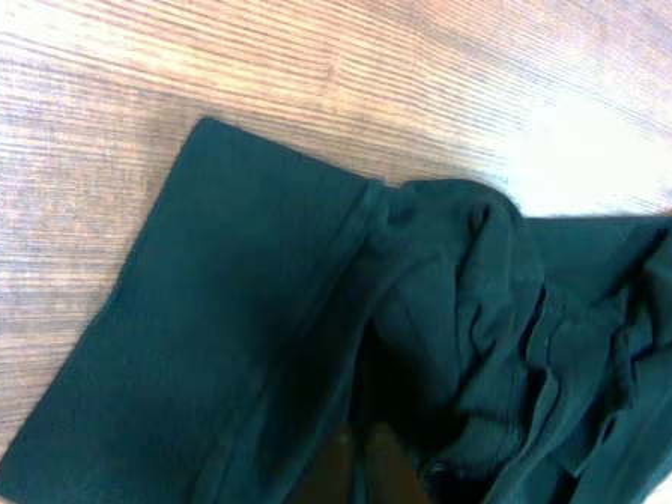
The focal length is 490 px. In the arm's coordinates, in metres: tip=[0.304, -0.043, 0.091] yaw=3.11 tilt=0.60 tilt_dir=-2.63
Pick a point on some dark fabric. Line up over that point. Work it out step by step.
Dark fabric: at (331, 300)
Spot straight below the gripper: (224, 324)
Error right in the image ≈ 0.038 m
Error up in the image ≈ 0.007 m
Image right, in the arm's axes = (cos(yaw), sin(yaw)) = (cos(3.11), sin(3.11)) = (-1.000, 0.032)
Image up, in the arm's axes = (-sin(yaw), cos(yaw)) = (-0.032, -1.000)
Move = error right × image right + error up × image up = 0.038 × (-1.000, 0.032) + 0.007 × (-0.032, -1.000) = (-0.038, -0.006) m
New position = tip + move = (0.304, -0.043) + (-0.038, -0.006) = (0.266, -0.049) m
Length of the move = √((-0.038)² + (-0.006)²) = 0.038 m
Already lined up (within 0.02 m)? 0.038 ≥ 0.02, so no
